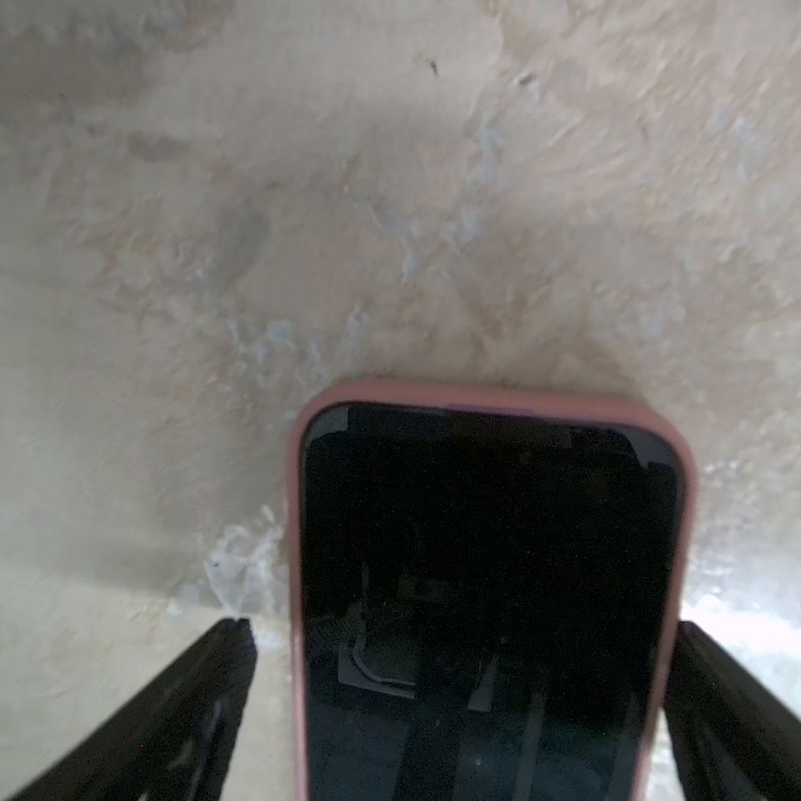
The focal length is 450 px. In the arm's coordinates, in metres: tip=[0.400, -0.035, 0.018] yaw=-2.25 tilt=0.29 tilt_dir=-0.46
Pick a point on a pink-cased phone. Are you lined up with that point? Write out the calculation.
Pink-cased phone: pixel (488, 590)
Spot straight below the gripper: (460, 642)
Gap right in the picture ≈ 0.005 m
Gap up in the picture ≈ 0.017 m
Picture right, in the arm's axes = (cos(yaw), sin(yaw)) = (cos(-2.25), sin(-2.25)) = (-0.628, -0.778)
Picture up, in the arm's axes = (-sin(yaw), cos(yaw)) = (0.778, -0.628)
Move = gap right × picture right + gap up × picture up = 0.005 × (-0.628, -0.778) + 0.017 × (0.778, -0.628) = (0.010, -0.015) m
Target = tip + move = (0.400, -0.035) + (0.010, -0.015) = (0.410, -0.050) m
Length of the move = √(0.010² + (-0.015)²) = 0.018 m
Lined up (within 0.02 m)? 0.018 < 0.02, so yes
